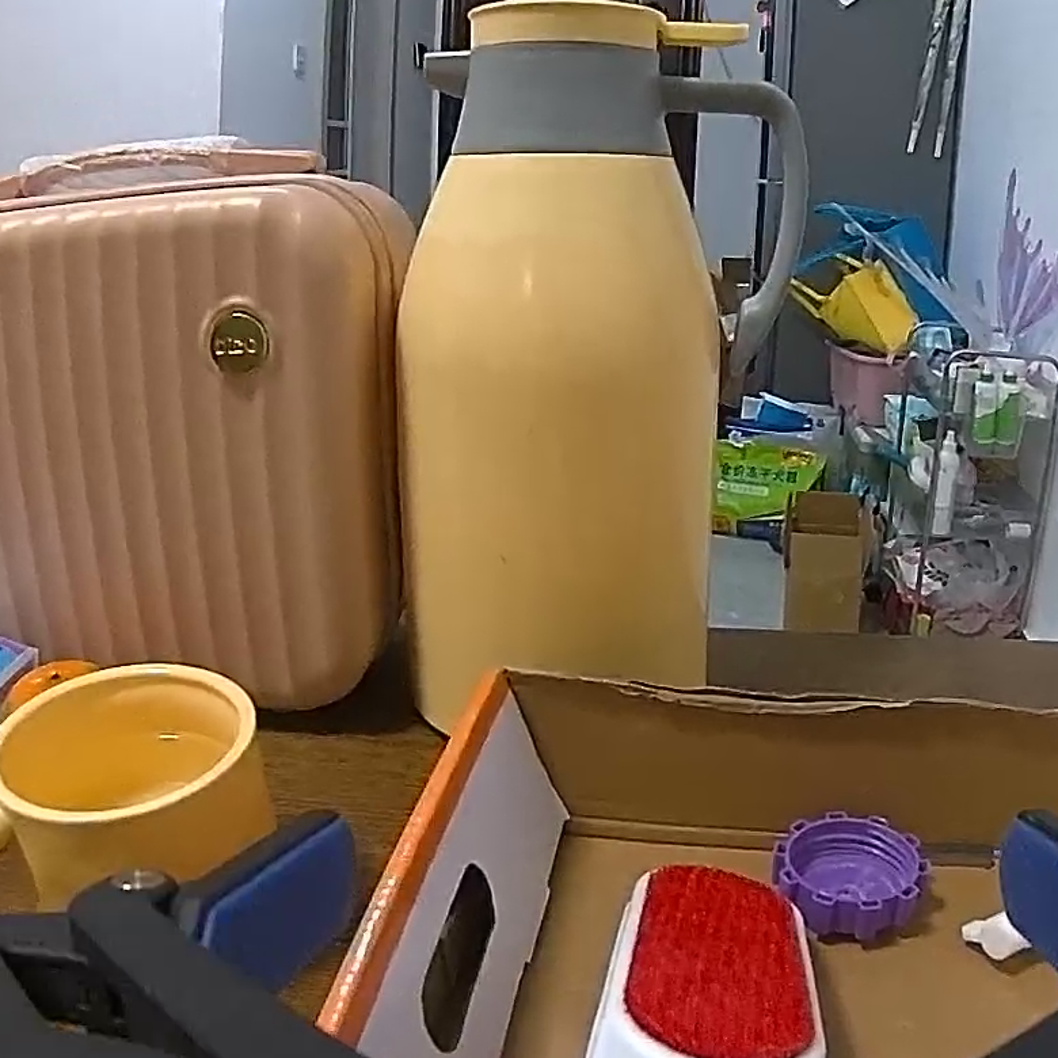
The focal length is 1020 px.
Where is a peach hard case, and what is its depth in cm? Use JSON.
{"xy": [103, 426], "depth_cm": 36.8}
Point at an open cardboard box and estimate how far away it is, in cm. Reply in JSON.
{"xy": [904, 738], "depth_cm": 35.4}
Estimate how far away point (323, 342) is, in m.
0.366
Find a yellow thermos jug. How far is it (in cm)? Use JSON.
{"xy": [558, 372], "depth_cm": 37.5}
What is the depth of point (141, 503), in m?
0.381
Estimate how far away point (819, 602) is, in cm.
212.4
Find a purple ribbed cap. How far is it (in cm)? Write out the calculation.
Position in the image: (852, 870)
Endpoints: (772, 872), (927, 885)
Apparent size = √((927 − 772)² + (885 − 872)²) = 156 px
Physical size ≈ 5.3 cm
Distance from the camera = focal length × physical size / apparent size = 1020 × 5.3 / 156 = 34.7 cm
